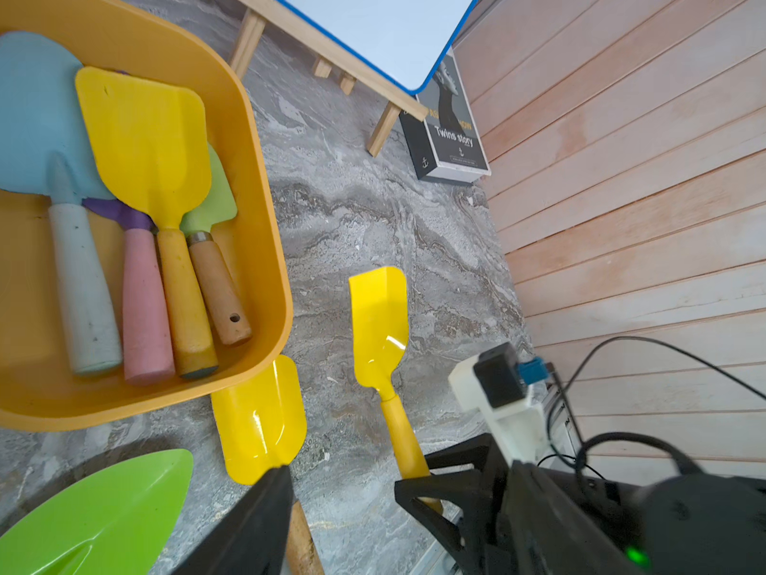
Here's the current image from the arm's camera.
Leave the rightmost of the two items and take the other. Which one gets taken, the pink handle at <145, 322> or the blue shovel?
the blue shovel
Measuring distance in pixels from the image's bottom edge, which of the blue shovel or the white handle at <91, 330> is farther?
the blue shovel
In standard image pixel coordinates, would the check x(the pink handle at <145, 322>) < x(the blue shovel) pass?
no
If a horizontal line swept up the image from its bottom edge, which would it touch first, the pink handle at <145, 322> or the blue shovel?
the pink handle
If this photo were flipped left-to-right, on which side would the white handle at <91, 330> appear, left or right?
right
